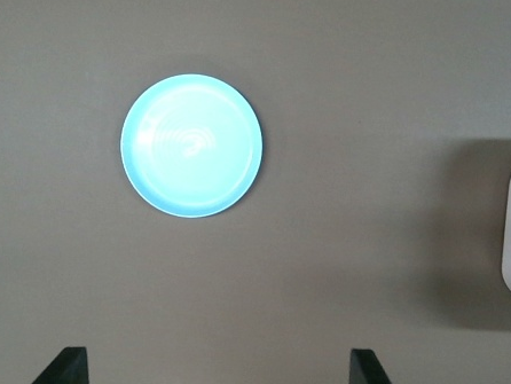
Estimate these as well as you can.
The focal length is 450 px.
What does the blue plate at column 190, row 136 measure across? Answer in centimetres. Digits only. 18.3
